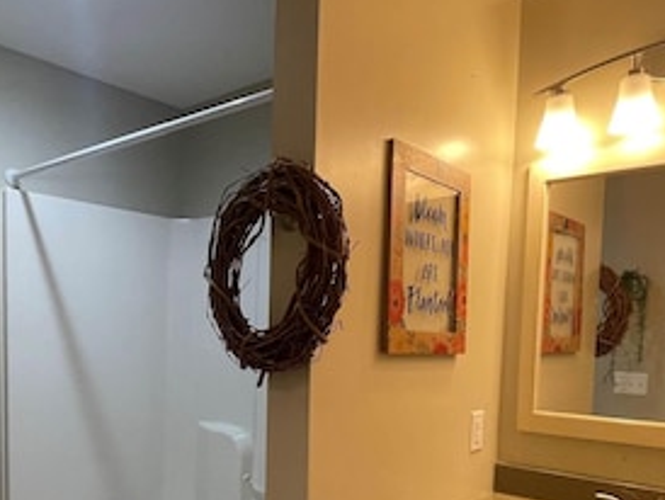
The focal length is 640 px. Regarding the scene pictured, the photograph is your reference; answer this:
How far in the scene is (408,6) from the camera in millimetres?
1752

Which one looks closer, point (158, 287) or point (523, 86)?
point (523, 86)

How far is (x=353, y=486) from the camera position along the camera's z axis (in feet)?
4.80

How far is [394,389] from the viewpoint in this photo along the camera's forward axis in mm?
1618

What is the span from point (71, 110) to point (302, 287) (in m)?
1.89

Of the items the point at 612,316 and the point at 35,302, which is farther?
the point at 35,302

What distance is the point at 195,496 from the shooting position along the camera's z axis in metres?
2.87

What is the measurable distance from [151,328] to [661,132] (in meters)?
2.21

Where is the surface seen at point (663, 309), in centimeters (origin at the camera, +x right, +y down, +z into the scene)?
(96, 19, 193)

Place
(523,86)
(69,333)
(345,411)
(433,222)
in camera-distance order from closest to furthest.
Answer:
1. (345,411)
2. (433,222)
3. (523,86)
4. (69,333)

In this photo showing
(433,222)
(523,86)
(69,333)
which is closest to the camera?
(433,222)

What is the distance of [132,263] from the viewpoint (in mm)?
2974

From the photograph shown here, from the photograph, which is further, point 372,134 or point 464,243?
point 464,243

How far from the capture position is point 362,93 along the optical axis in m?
1.58

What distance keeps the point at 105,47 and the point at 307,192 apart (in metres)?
1.61

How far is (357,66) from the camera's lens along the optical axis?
1564 mm

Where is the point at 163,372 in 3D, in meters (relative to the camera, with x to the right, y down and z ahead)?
(-0.84, 0.62, 3.06)

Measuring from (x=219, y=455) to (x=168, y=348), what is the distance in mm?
612

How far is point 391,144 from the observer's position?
1642mm

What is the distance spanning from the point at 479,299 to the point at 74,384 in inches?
68.9

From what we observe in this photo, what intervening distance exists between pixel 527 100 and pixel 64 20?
5.32 ft

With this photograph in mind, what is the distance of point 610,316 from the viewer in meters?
2.01

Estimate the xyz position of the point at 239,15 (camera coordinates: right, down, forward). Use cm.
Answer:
(-34, -78, 242)
